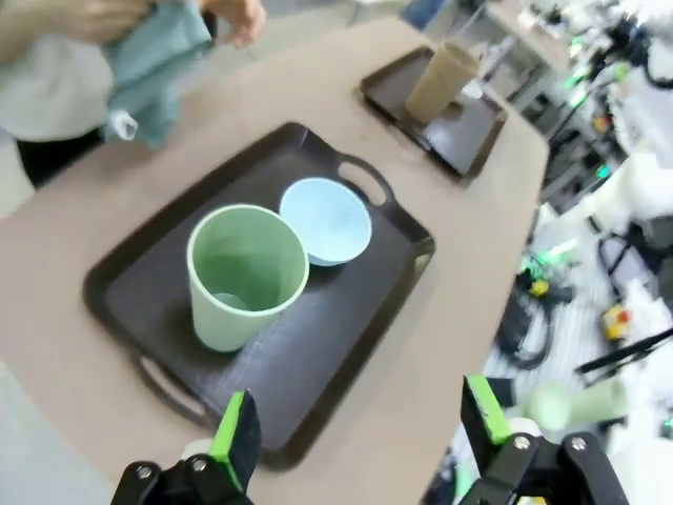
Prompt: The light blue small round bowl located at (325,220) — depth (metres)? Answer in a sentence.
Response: The z-distance from the camera to the light blue small round bowl located at (325,220) is 0.448 m.

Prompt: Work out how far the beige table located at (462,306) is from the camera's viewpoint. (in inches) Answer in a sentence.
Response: Measured from the camera, the beige table located at (462,306) is 21.8 in away.

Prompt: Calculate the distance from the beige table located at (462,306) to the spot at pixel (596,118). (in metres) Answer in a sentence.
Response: Taking depth into account, the beige table located at (462,306) and the spot at pixel (596,118) are 2.520 m apart.

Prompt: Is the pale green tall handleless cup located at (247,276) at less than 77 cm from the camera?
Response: Yep.

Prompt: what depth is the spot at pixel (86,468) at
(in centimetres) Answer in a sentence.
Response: The camera sees the spot at pixel (86,468) at a depth of 26.9 cm.

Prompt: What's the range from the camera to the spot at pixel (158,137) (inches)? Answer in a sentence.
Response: In this image, the depth of the spot at pixel (158,137) is roughly 16.6 in.

